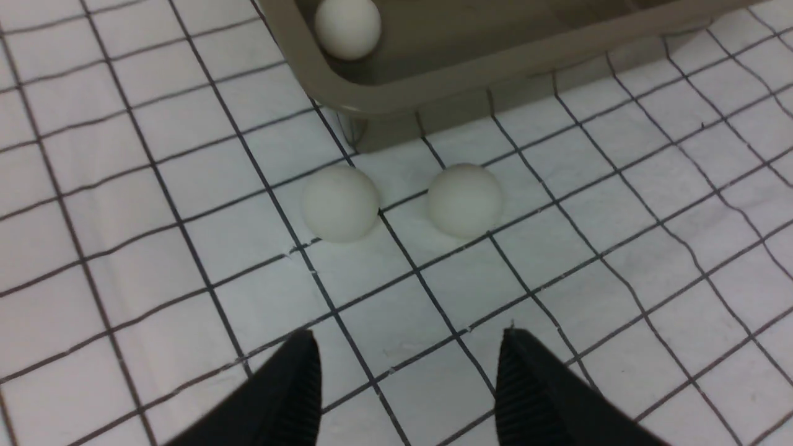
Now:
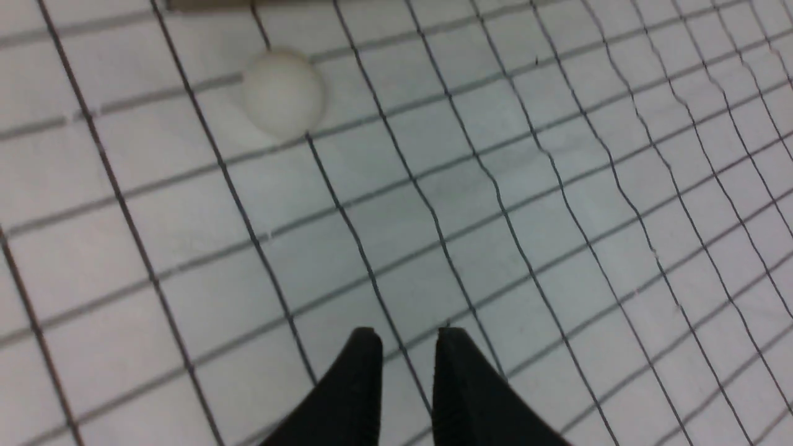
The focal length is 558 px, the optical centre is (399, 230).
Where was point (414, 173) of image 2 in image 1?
[599, 250]
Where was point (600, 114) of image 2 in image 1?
[784, 162]
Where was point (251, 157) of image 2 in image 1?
[440, 259]
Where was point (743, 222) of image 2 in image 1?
out of view
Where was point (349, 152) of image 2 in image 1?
[530, 241]
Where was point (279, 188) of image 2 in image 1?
[471, 284]
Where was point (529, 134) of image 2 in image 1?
[712, 193]
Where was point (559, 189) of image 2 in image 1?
[760, 243]
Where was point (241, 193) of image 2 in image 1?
[438, 293]
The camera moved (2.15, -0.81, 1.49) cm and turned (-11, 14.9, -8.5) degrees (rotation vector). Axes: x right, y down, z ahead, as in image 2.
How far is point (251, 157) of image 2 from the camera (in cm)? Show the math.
In image 1: (440, 259)
Lens distortion: small
Without the rotation = (440, 259) rotated by (11, -14.9, 8.5) degrees = (297, 146)
Disparity in x = 297 - 251 = 46 px
Pixels from centre = 297 - 399 = -102 px
Depth = (focal length × move right - pixels from centre × move ahead) / disparity = (558 × 2.15 - (-102) × 1.49) / 46 = (1199.7 - (-151.98)) / 46 = 1351.68 / 46 = 29.4 cm
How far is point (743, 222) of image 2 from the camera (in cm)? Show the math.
In image 1: out of view, so can't triangulate
Estimated depth ≈ 42.7 cm
